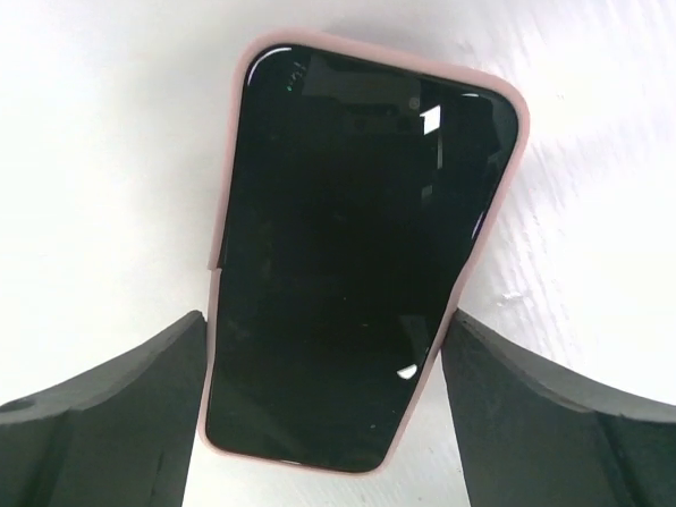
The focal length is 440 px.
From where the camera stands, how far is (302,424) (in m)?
0.153

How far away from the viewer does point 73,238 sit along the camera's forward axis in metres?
0.194

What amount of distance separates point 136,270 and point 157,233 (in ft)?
0.072

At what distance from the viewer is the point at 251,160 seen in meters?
0.116

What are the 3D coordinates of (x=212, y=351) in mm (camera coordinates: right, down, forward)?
(-41, 32, 141)

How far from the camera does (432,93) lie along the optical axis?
0.112 meters

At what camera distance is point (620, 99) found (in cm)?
13.8

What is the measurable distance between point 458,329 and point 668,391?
0.326ft

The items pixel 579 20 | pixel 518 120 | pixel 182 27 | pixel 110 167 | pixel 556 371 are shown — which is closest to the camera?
pixel 556 371

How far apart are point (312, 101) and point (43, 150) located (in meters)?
0.137

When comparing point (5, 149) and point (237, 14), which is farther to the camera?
point (5, 149)

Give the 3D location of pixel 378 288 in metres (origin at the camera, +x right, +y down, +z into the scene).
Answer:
(0.012, 0.011, 0.132)

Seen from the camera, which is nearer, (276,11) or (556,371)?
(556,371)

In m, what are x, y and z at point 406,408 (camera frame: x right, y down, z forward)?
(0.024, 0.054, 0.151)

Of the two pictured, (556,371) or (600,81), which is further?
(600,81)

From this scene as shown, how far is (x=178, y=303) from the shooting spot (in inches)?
7.63

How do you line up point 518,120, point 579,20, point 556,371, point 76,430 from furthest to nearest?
point 579,20
point 518,120
point 556,371
point 76,430

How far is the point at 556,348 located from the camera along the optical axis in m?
0.168

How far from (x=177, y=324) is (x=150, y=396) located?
0.110 feet

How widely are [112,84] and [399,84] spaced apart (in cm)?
11.8

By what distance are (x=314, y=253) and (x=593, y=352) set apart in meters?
0.116

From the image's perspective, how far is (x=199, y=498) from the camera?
23.2 centimetres

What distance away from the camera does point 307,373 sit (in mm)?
144
